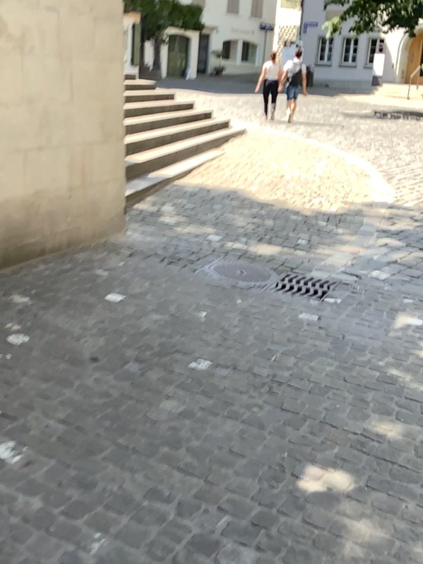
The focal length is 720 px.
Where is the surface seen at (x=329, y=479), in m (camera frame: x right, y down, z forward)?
(0.42, 0.70, 2.59)

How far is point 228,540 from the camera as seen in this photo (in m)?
2.21

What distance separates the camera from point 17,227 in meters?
4.58

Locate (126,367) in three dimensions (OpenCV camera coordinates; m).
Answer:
(-0.39, 0.39, 3.31)

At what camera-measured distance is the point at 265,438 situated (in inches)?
111

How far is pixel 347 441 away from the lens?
2.85 m

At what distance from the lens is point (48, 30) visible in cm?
463

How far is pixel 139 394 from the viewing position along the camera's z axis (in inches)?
120

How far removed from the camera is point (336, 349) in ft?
12.4

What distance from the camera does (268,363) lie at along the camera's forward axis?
3.53 metres

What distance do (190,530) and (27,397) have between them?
3.29 feet

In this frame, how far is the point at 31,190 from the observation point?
15.3ft

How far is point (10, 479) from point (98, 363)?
968 mm

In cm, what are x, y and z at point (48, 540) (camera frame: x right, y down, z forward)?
(-47, 75, 213)
